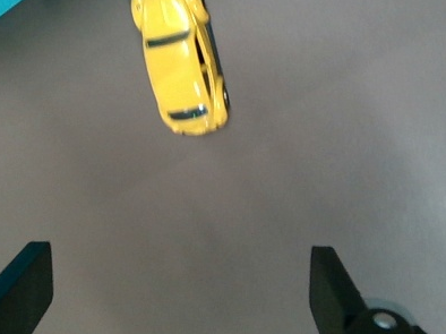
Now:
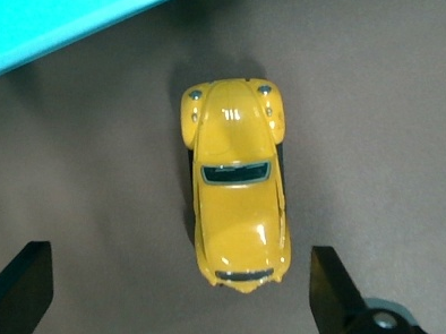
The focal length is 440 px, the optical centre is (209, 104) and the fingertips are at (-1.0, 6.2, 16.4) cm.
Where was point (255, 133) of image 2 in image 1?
[178, 11]
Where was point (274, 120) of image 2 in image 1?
[192, 1]
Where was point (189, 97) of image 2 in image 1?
out of view
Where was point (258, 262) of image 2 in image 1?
[194, 104]
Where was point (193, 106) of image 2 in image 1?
[137, 0]
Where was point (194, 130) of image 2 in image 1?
[140, 17]
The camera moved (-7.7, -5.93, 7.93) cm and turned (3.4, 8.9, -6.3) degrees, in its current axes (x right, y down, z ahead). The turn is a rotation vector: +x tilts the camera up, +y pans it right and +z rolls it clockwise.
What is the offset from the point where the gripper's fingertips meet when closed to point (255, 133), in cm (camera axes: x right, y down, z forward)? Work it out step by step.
Match in image 1: (178, 11)
Lens distortion: small
With the camera's turn undone = (178, 11) rotated by (-3.4, -8.9, 6.3) degrees = (118, 30)
Shift in x = 118 - 255 = -137 px
Pixels from centre = 118 - 209 = -91 px
Depth = (focal length * move right - pixels from centre * move ahead) / shift = (440 * (-7.7) - (-91) * 7.93) / (-137) = (-3388 - (-721.63)) / (-137) = -2666.37 / (-137) = 19.5 cm
Right of the camera = (x - centre x) * depth / focal length = (255 - 209) * 19.5 / 440 = 2.0 cm
Down from the camera = (y - centre y) * depth / focal length = (133 - 104) * 19.5 / 440 = 1.3 cm
Offset = (right, down, depth) - fingertips = (2.0, 1.3, 19.5) - (-1.0, 6.2, 16.4) = (3.0, -4.9, 3.1) cm
Would the fingertips close on that exact spot? no
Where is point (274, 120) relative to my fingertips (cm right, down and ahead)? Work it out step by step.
Match in image 1: (192, 1)
Lens distortion: small
With the camera's turn undone = (192, 1) rotated by (-3.4, -8.9, 6.3) degrees = (133, 22)
Shift in x = 133 - 274 = -141 px
Pixels from centre = 133 - 209 = -76 px
Depth = (focal length * move right - pixels from centre * move ahead) / shift = (440 * (-7.7) - (-76) * 7.93) / (-141) = (-3388 - (-602.68)) / (-141) = -2785.32 / (-141) = 19.8 cm
Right of the camera = (x - centre x) * depth / focal length = (274 - 209) * 19.8 / 440 = 2.9 cm
Down from the camera = (y - centre y) * depth / focal length = (120 - 104) * 19.8 / 440 = 0.7 cm
Offset = (right, down, depth) - fingertips = (2.9, 0.7, 19.8) - (-1.0, 6.2, 16.4) = (3.9, -5.5, 3.4) cm
Would the fingertips close on that exact spot? no
